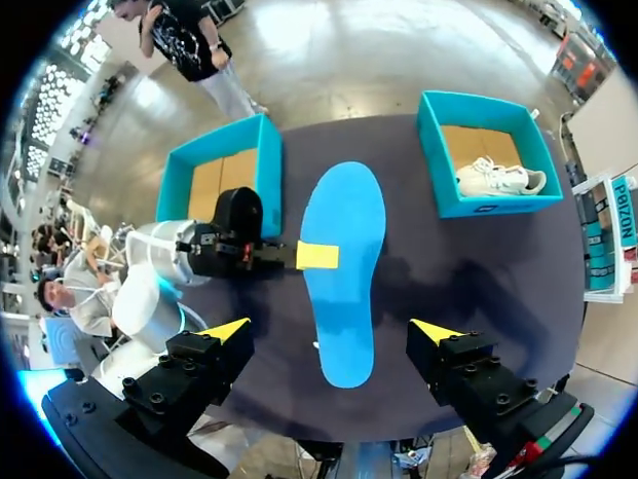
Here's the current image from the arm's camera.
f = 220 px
When the point at (287, 104) and the insole seen at (342, 228) are compared by camera distance, the farther is the point at (287, 104).
When the point at (299, 172) and the point at (266, 159) are compared by camera distance, the farther is the point at (299, 172).
When the point at (369, 225) and the point at (418, 167) are compared by camera distance, the farther is the point at (418, 167).
The distance from the camera to the point at (361, 419) comes out to 43.8 cm.
The 3D distance between the point at (418, 167) and the insole seen at (342, 228) comes to 42.0 cm.
The z-distance from the camera to the point at (284, 271) is 54.9 cm.
The real-world distance between the point at (369, 225) and the point at (266, 159) is approximately 37.7 cm.
The point at (361, 419) lies at a distance from the point at (299, 172) of about 72.3 cm.
